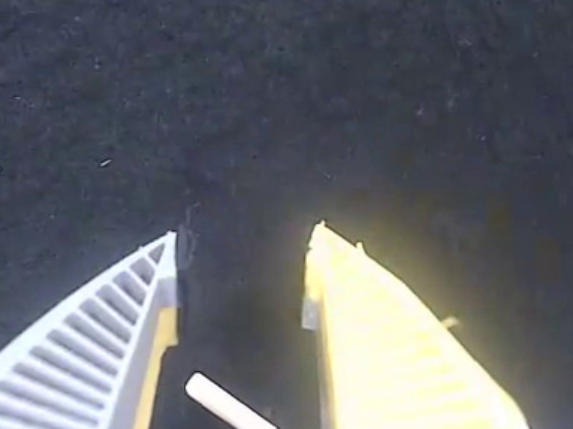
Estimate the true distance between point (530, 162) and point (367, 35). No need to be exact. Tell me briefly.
Going straight from point (530, 162) to point (367, 35) covers 7 centimetres.
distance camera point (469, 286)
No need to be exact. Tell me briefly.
Point (469, 286) sits 21 centimetres from the camera.
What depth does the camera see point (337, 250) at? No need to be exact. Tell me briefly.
Point (337, 250) sits 14 centimetres from the camera.
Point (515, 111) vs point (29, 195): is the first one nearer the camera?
no
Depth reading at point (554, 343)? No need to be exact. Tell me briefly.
Relative to the camera, point (554, 343) sits at a depth of 21 centimetres.
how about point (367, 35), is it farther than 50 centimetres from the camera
no
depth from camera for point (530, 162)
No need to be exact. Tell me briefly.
From the lens, point (530, 162) is about 22 centimetres away.
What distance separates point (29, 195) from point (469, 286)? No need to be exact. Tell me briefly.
The real-world distance between point (29, 195) and point (469, 286) is approximately 13 centimetres.
